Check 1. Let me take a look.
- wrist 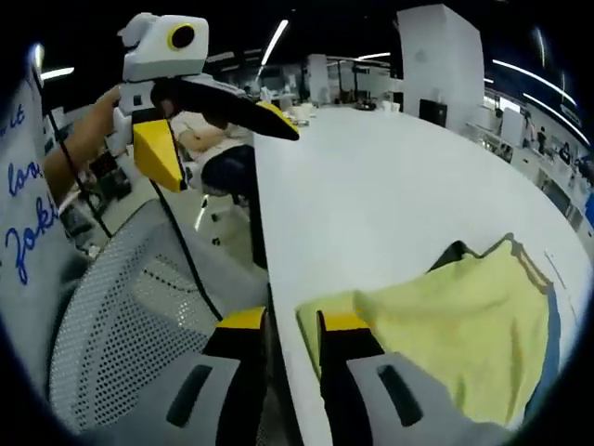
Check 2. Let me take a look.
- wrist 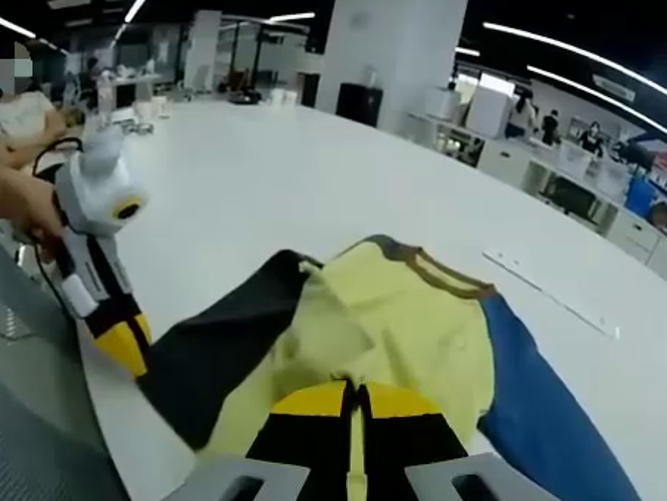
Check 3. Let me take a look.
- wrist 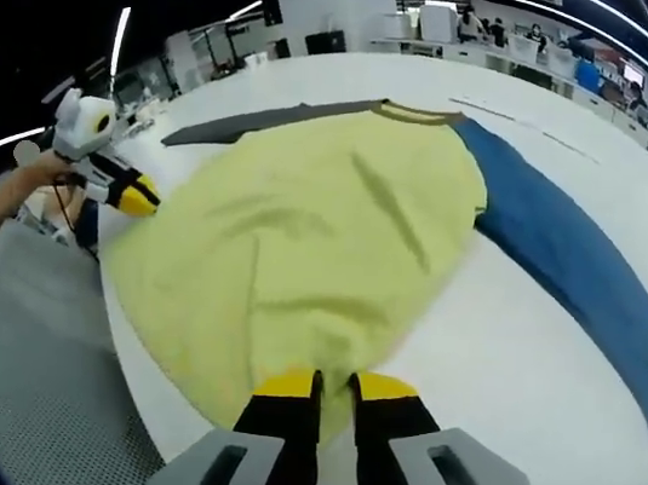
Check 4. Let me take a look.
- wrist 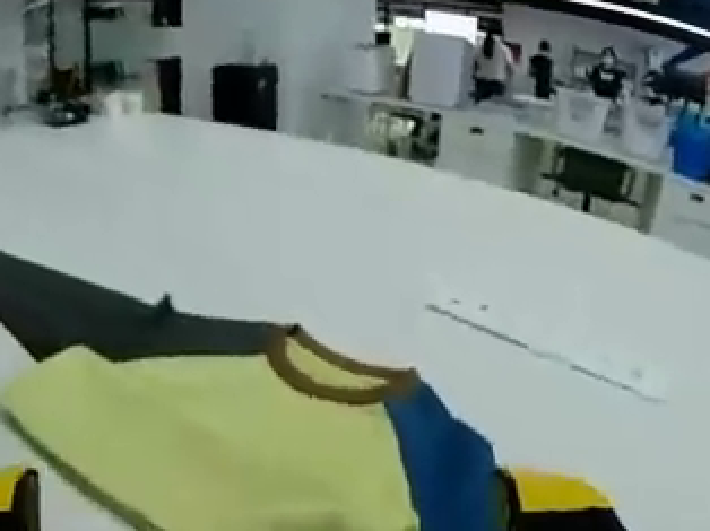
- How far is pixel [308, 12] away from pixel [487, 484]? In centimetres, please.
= 295.7
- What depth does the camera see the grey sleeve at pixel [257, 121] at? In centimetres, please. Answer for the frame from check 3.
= 39.4
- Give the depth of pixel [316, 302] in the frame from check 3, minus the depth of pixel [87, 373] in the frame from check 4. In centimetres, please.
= -21.1
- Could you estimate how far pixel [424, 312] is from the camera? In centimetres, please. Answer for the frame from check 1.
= 16.0
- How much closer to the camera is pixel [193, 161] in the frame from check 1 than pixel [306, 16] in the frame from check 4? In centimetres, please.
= 164.7
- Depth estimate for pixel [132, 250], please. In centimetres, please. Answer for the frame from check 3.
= 21.5
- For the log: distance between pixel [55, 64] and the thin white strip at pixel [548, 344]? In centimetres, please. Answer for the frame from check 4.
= 647.5
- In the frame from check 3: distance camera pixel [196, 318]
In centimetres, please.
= 15.0
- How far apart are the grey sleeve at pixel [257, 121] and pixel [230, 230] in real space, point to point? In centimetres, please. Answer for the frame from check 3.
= 27.6
